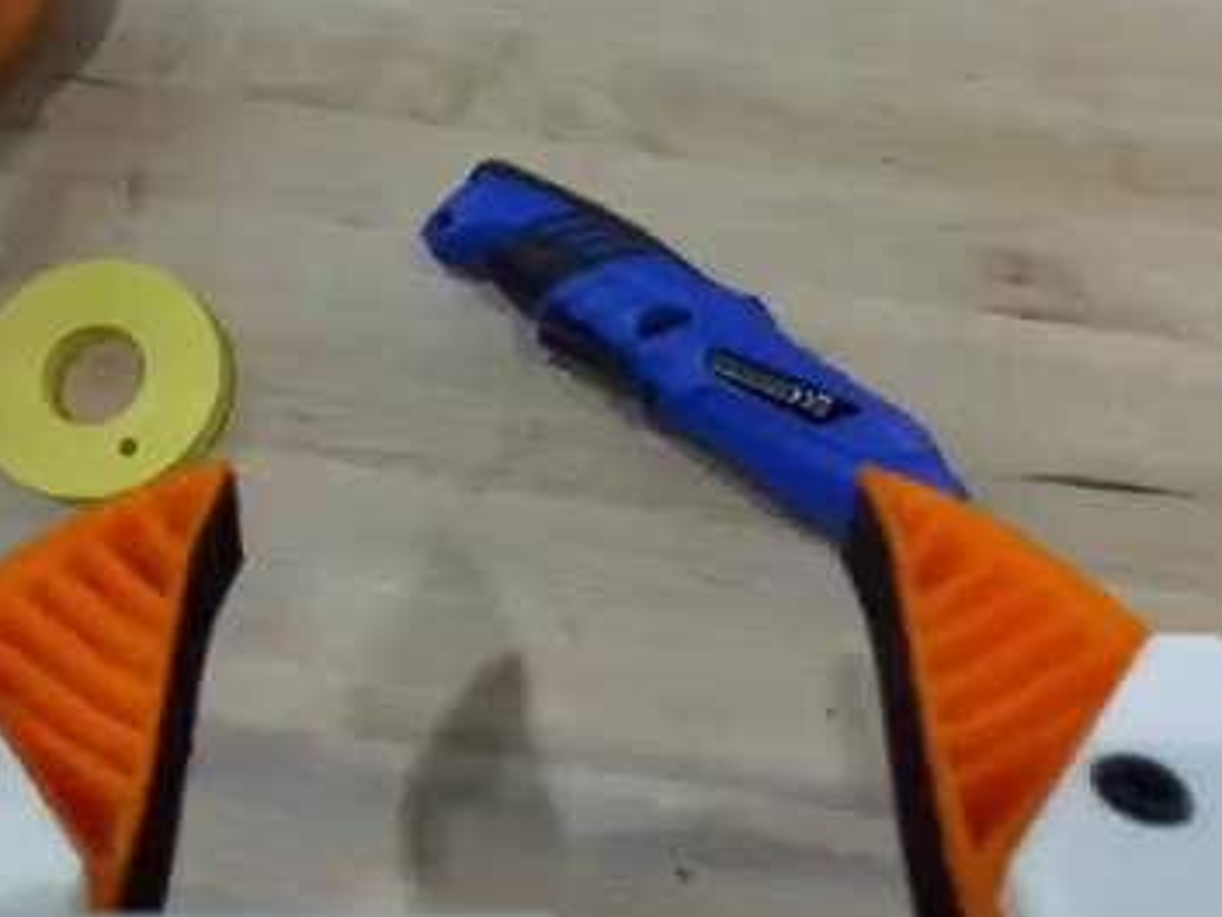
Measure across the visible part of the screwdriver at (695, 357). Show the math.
Actual span: about 5.4 cm
Opposite edges: (649, 422), (743, 292)
Span in the image = sqrt((743 - 649)^2 + (422 - 292)^2) = 160 px
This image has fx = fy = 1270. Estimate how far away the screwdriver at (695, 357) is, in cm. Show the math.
Distance = focal length * actual span / span in the image = 1270 * 5.4 / 160 = 42.9 cm
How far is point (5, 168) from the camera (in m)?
0.487
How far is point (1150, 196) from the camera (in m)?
0.475
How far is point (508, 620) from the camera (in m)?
0.434
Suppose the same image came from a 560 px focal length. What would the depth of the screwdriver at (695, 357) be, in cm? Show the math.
Distance = focal length * actual span / span in the image = 560 * 5.4 / 160 = 18.9 cm
